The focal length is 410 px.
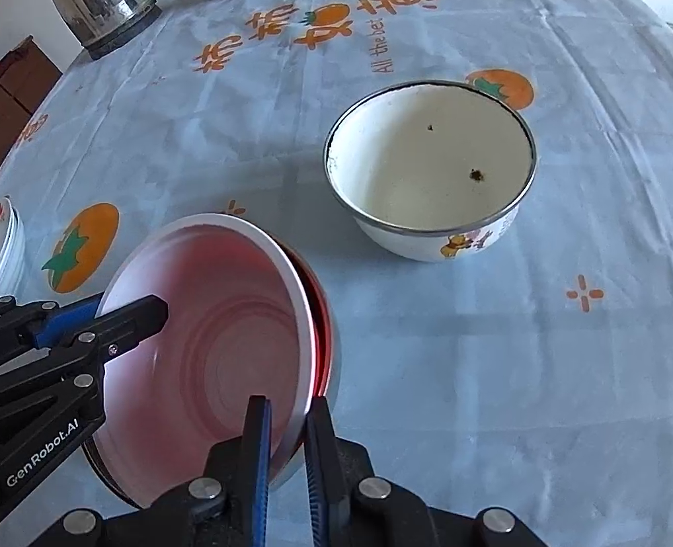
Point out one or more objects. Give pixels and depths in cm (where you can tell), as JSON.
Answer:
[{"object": "dark red bowl", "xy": [325, 311]}, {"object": "white enamel bowl", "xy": [429, 165], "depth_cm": 23.8}]

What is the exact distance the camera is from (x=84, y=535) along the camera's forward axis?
5.3 cm

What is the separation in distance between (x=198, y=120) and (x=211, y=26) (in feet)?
0.746

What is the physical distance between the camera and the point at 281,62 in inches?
13.72

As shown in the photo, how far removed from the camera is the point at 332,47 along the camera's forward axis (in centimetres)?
33.8

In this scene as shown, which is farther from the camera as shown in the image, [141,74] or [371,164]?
[141,74]

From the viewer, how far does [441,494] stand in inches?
6.11

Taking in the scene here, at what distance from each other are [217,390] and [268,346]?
0.118 ft

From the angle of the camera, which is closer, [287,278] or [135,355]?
[287,278]

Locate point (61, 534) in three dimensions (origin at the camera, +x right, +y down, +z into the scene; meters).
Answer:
(-0.050, 0.049, 0.051)

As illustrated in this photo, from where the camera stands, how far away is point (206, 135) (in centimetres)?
32.0

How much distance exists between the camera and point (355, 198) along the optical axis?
0.713ft

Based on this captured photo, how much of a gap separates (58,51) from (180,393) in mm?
2712

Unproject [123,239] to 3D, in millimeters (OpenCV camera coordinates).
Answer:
(-166, -29, 288)

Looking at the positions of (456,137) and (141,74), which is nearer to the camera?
(456,137)

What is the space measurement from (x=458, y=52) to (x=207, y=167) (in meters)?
0.228

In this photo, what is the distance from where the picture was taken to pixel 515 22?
0.988 ft

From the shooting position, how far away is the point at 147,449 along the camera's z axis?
153 mm
